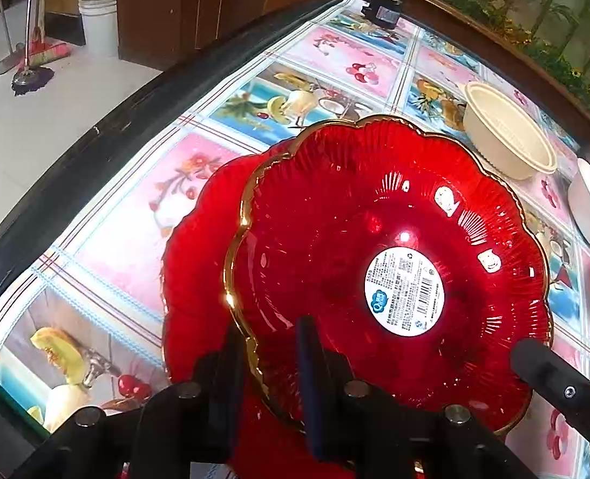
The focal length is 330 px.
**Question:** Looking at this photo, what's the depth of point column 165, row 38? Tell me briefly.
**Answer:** Approximately 127 cm.

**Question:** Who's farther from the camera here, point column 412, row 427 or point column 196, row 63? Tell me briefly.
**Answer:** That's point column 196, row 63.

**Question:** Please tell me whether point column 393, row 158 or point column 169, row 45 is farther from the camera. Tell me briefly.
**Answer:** point column 169, row 45

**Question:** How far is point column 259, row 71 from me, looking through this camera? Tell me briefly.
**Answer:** Maybe 30 cm.

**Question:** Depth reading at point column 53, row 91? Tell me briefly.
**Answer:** About 121 cm from the camera.

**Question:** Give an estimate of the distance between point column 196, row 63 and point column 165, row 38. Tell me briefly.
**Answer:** I'd say 135 cm.

